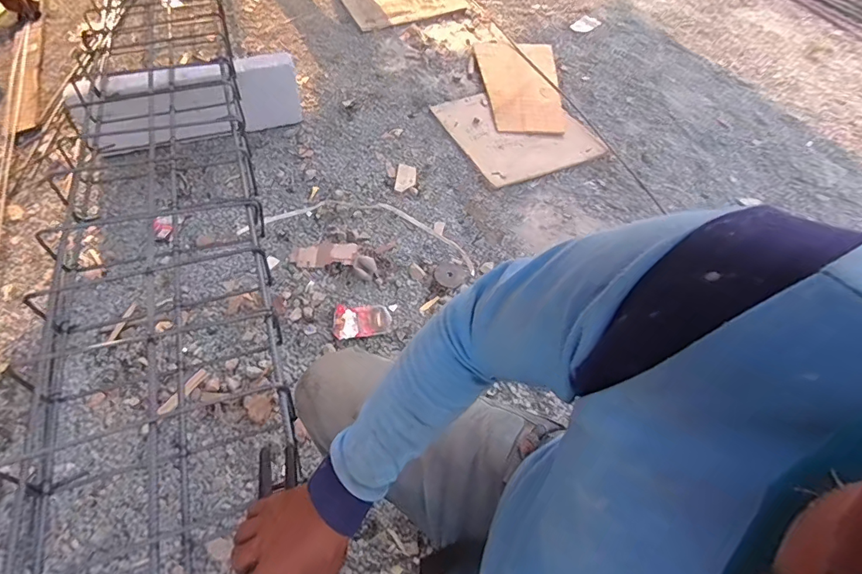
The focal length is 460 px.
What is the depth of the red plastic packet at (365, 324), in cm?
100.3
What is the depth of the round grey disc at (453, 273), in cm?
108.3
